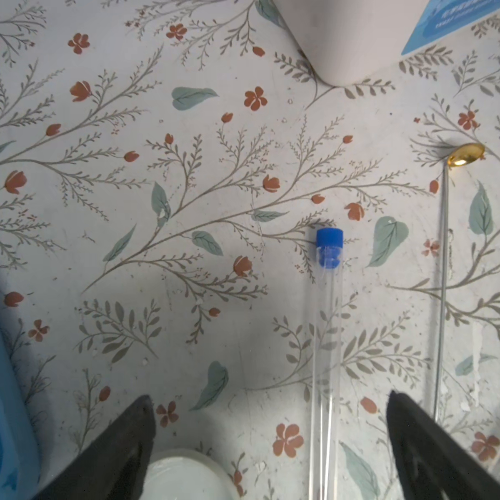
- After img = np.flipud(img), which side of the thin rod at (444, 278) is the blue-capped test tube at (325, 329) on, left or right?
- left
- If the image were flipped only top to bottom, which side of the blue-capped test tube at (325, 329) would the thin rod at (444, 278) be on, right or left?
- right
